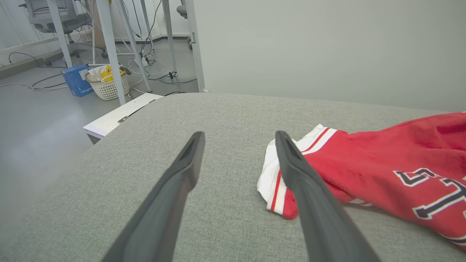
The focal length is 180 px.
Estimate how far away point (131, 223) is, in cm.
5.6
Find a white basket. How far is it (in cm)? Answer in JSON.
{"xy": [104, 88], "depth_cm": 122.2}
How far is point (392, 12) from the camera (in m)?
0.429
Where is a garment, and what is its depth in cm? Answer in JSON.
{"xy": [408, 157], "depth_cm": 21.1}
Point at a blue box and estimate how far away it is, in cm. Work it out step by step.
Pixel: (73, 74)
Opposite edges: (73, 66), (82, 96)
Size in the image = sqrt((82 - 73)**2 + (96 - 66)**2) = 31 px
Real size ~ 22.3 cm
Depth = focal length * real size / size in the image = 180 * 22.3 / 31 = 129.5 cm
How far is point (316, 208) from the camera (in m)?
0.063
